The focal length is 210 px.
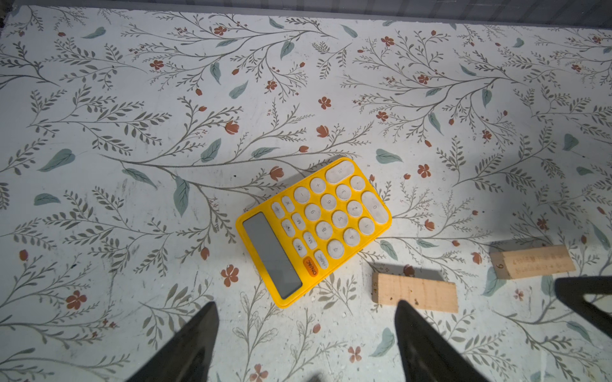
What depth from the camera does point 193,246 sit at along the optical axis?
206mm

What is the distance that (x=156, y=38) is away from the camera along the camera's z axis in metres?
0.28

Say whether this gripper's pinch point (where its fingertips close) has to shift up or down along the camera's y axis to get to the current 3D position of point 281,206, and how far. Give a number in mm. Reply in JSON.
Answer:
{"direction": "up", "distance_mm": 37}

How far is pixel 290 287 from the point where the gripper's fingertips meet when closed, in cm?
9.8

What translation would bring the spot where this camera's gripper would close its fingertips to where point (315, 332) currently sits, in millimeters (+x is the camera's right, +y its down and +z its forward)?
(9, 67, 98)

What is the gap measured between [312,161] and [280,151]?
3.8cm

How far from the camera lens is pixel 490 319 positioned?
0.21 metres

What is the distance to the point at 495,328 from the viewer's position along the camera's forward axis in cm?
20.7

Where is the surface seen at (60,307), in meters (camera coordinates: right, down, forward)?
(-0.209, 0.093, 0.182)

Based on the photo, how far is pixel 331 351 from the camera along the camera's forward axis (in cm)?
18.9

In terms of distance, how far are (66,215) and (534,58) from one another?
63.4 cm

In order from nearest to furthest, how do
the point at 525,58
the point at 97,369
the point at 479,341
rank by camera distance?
the point at 97,369, the point at 479,341, the point at 525,58

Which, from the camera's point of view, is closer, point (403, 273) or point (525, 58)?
point (403, 273)

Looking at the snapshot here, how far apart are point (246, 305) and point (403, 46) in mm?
376

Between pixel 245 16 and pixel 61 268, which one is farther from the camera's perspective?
pixel 245 16

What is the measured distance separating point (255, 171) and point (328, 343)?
171 millimetres

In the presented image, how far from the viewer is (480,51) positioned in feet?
1.07

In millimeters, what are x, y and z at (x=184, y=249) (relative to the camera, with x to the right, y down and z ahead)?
(-116, 52, 204)

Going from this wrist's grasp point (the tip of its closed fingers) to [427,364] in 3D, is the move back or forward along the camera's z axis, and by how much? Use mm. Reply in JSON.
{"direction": "back", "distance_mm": 24}

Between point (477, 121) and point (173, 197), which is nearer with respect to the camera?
point (173, 197)

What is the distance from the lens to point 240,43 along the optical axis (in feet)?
0.95

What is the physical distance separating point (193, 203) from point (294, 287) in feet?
0.42

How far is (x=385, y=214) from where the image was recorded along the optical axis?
0.22 metres

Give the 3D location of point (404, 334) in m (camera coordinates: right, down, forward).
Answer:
(0.039, 0.054, 0.086)

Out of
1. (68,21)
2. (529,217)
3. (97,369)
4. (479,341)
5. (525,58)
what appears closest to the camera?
(97,369)

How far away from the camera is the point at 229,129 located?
0.817ft

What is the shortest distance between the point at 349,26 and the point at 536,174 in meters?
0.31
